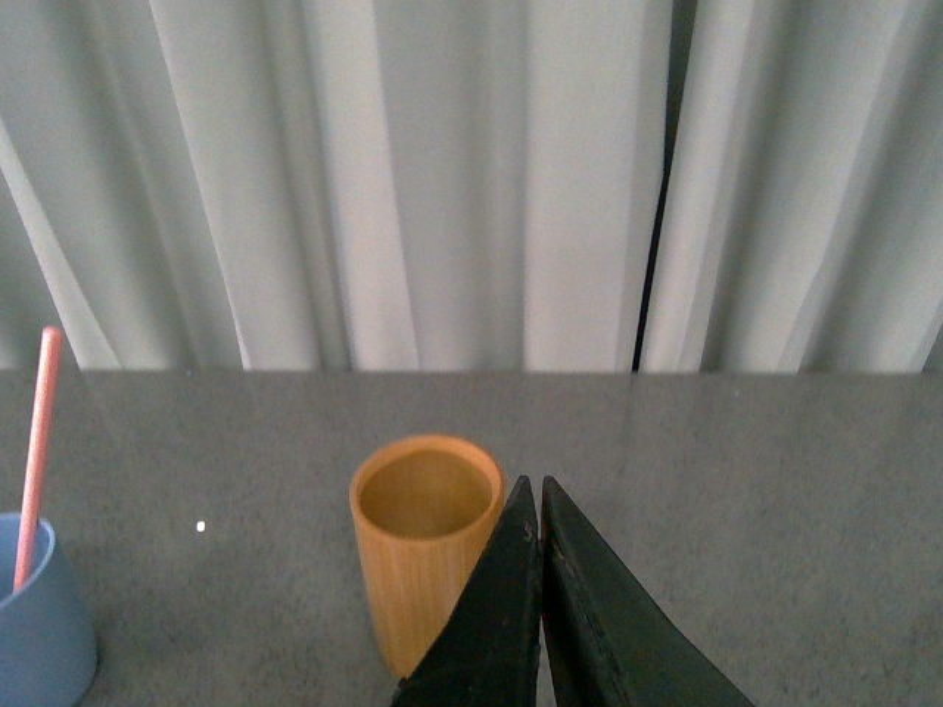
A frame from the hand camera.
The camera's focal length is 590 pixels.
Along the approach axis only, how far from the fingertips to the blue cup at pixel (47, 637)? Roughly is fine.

about 11 cm

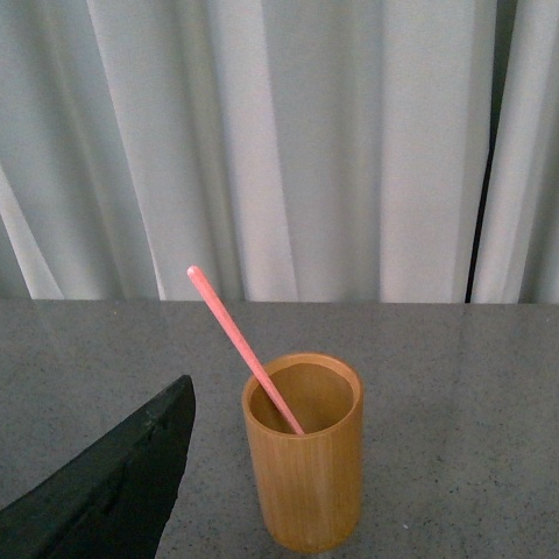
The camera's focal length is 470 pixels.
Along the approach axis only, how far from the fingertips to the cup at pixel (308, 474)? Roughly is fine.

about 12 cm

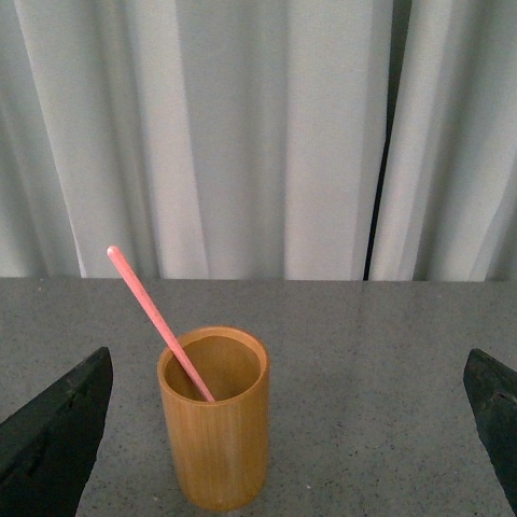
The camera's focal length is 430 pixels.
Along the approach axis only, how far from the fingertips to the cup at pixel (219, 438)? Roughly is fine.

about 12 cm

